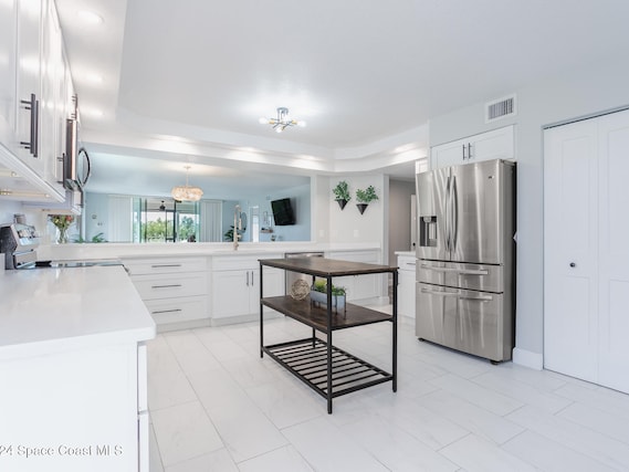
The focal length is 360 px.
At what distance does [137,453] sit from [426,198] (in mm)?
3282

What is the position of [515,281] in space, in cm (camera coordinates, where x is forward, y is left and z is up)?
(312, -180, -40)

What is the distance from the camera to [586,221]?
8.84ft

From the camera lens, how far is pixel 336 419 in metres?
2.20

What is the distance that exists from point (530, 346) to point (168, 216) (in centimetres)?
1039

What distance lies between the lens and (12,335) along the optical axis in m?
0.79

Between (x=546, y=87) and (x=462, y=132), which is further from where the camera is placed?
(x=462, y=132)

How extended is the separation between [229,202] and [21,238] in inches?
381

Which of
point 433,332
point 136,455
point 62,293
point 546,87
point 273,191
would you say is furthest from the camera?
point 273,191

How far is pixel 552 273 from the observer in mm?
2898

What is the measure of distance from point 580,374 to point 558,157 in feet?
5.70

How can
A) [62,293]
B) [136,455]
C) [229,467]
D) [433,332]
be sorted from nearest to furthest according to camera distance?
[136,455]
[62,293]
[229,467]
[433,332]

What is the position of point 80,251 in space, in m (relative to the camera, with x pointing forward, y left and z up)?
(4.26, 2.73, -0.18)

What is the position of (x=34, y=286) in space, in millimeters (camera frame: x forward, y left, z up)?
(1519, 1157, -211)

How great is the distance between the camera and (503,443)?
1890 millimetres

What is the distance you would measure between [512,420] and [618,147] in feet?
6.83

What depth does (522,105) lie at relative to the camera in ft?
10.1

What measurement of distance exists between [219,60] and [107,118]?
4.90 ft

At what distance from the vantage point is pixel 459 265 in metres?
3.26

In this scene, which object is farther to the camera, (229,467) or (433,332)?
(433,332)

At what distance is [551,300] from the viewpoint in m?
2.90

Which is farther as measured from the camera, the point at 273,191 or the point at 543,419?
the point at 273,191

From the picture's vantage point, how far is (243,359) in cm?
326
